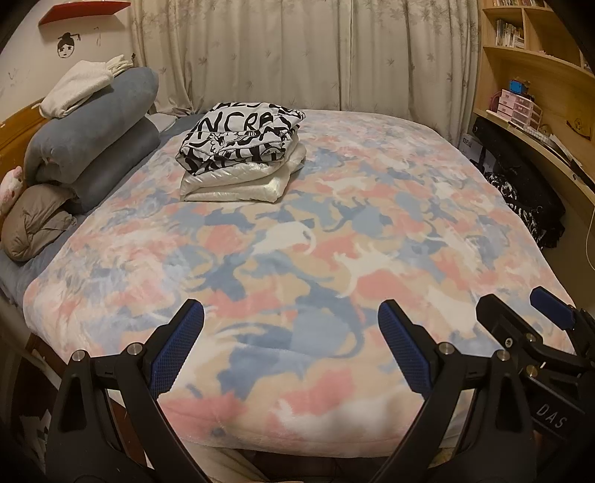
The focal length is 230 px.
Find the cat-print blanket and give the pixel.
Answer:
(334, 237)

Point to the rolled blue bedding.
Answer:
(90,141)

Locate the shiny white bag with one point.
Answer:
[238, 181]

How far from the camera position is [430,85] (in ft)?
3.93
